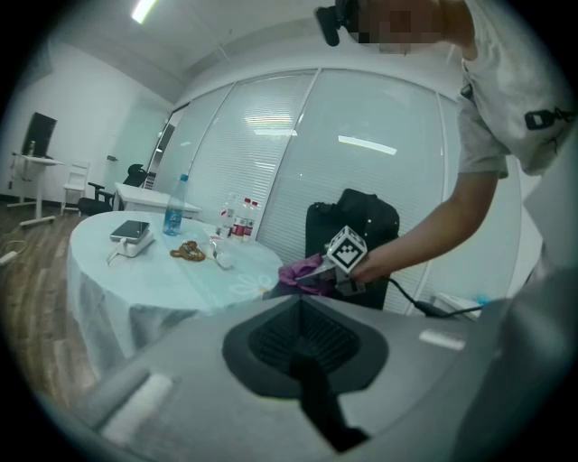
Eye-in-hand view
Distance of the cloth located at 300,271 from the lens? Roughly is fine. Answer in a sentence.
The cloth located at 300,271 is at a depth of 34cm.
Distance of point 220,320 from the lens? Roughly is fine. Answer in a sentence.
Point 220,320 is at a depth of 7cm.
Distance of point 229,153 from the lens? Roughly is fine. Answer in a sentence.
Point 229,153 is at a depth of 108cm.
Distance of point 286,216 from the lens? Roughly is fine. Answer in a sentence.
Point 286,216 is at a depth of 89cm.
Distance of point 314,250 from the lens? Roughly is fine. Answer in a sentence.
Point 314,250 is at a depth of 59cm.
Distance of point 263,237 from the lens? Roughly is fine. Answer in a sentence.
Point 263,237 is at a depth of 94cm.
